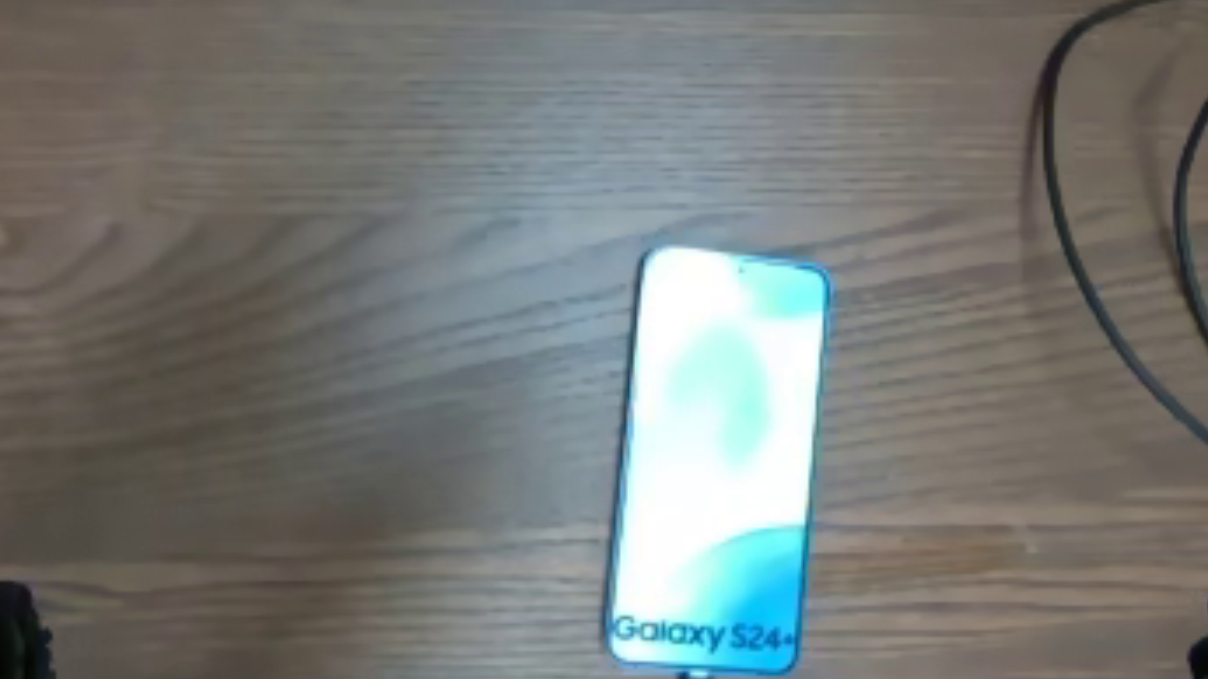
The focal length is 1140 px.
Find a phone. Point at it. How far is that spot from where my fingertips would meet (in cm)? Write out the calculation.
Where the fingertips would meet: pixel (590, 646), depth: about 9.5 cm
Phone: pixel (733, 309), depth: about 44.6 cm
Ahead = object depth - fingertip depth = 44.6 - 9.5 = 35.1 cm
Right of the fingertips: about 5.2 cm
Down from the fingertips: about -0.8 cm
Straight-line distance = sqrt(ahead^2 + right^2 + down^2) = sqrt(35.1^2 + 5.2^2 + (-0.8)^2) = 35.5 cm
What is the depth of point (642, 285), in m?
0.444
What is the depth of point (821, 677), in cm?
44.5
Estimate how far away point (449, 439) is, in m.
0.432
